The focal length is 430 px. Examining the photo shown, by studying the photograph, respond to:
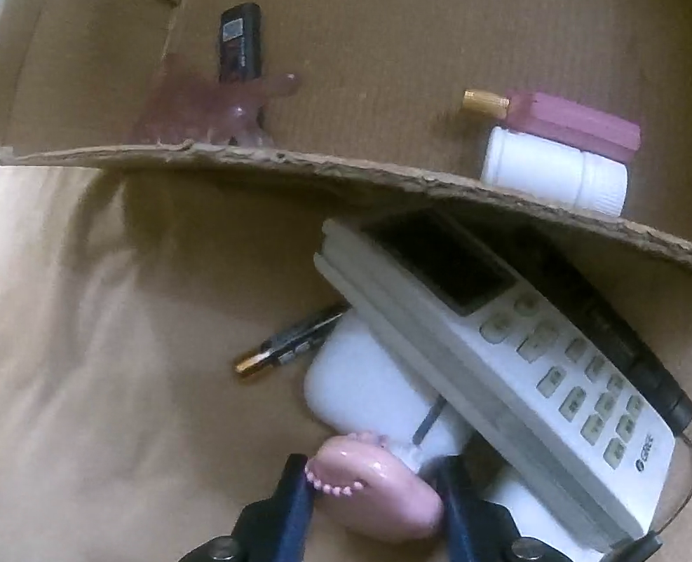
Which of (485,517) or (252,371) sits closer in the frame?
(485,517)

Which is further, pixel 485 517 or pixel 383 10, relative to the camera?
pixel 383 10

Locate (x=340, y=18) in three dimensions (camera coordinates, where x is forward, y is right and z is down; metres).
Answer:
(0.159, -0.004, -0.112)

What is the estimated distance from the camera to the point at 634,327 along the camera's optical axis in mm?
117

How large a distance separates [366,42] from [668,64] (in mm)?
121

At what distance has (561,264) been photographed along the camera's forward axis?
0.400 ft

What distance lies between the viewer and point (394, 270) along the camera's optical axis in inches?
4.27

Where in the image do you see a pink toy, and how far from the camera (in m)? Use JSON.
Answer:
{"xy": [377, 498], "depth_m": 0.089}

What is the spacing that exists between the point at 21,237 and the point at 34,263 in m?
0.03

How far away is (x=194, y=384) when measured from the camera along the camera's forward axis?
14.5cm

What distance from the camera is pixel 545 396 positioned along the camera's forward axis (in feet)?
0.29

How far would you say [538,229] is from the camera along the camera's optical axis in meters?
0.13

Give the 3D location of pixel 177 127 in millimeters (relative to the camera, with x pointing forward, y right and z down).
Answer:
(173, -74, -70)

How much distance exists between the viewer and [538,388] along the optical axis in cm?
9.1

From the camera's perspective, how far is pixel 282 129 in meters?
0.17

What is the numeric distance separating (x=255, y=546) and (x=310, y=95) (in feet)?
0.51
